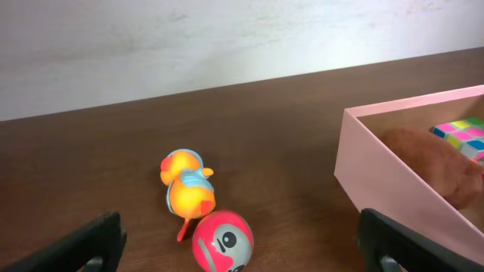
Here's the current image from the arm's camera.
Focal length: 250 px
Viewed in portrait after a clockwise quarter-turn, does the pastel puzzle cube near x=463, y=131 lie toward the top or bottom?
Bottom.
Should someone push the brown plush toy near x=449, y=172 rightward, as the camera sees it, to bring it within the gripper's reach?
No.
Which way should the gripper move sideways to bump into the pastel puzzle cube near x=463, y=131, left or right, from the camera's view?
Right.
